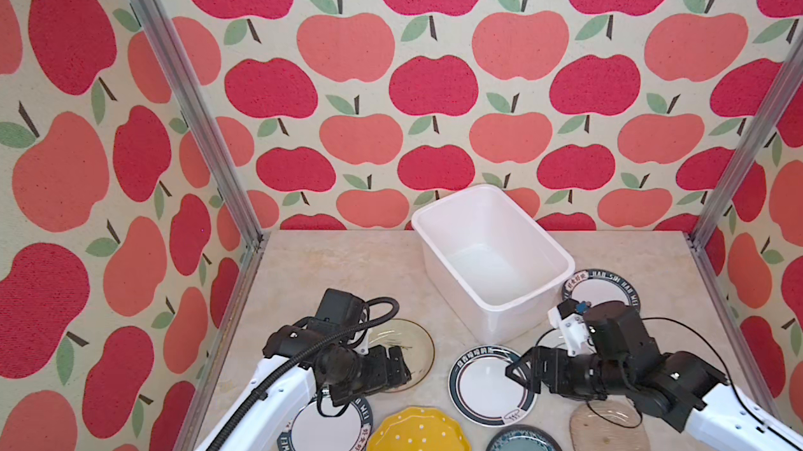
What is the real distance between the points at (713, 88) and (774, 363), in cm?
58.4
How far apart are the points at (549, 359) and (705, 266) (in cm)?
78.5
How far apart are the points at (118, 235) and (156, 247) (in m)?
0.119
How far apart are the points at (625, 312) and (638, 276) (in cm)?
61.9
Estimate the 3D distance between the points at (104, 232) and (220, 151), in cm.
38.0
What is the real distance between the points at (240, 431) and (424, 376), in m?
0.504
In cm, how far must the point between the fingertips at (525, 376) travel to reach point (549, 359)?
9.6
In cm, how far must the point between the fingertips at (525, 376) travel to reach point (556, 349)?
11.4
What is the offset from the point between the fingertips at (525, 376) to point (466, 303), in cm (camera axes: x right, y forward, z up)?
-9.3, 13.2, 11.2
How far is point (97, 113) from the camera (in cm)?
72.2
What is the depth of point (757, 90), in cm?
96.7
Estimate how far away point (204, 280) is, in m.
1.047
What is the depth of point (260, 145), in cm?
106.7
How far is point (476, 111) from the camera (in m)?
1.016
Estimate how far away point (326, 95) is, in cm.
98.3
